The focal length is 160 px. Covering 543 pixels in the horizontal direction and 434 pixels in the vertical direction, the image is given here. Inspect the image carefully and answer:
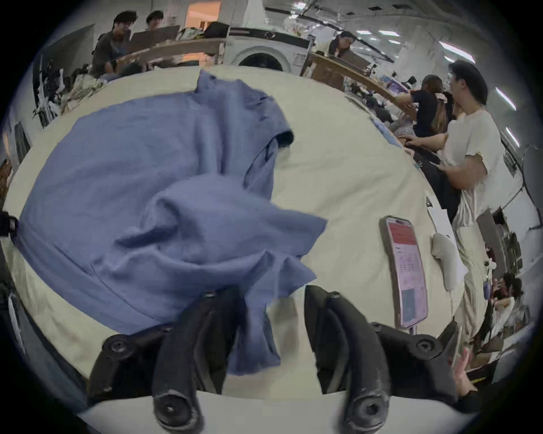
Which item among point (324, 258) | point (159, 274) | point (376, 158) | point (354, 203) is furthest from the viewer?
point (376, 158)

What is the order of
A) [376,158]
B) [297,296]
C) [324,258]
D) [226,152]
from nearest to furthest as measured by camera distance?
[297,296] < [324,258] < [226,152] < [376,158]

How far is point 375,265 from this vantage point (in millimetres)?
167

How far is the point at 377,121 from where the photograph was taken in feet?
1.733

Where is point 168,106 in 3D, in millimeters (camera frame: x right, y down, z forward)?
(-206, -222, 226)

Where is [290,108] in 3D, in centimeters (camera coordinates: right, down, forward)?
(4.4, -25.3, 31.7)

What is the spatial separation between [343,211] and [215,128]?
0.210 meters

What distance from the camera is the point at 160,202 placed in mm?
110

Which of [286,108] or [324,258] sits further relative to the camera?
[286,108]

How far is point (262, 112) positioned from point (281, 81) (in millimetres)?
410

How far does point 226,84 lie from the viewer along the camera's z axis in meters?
0.250

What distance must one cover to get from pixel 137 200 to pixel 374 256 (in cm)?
28.4

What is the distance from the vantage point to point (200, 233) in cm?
10.7

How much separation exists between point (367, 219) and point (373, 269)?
6.9cm

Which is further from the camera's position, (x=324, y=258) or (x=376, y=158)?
(x=376, y=158)

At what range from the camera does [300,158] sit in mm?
223

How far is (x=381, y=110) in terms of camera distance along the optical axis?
2508mm

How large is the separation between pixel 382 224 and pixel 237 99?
1.025ft

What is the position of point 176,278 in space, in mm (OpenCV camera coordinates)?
(-67, 44, 97)

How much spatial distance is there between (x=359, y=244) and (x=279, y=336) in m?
0.137

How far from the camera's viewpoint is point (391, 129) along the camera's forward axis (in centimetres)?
111.3

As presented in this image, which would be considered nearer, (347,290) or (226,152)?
(347,290)

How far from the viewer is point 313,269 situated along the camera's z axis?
15.0 cm
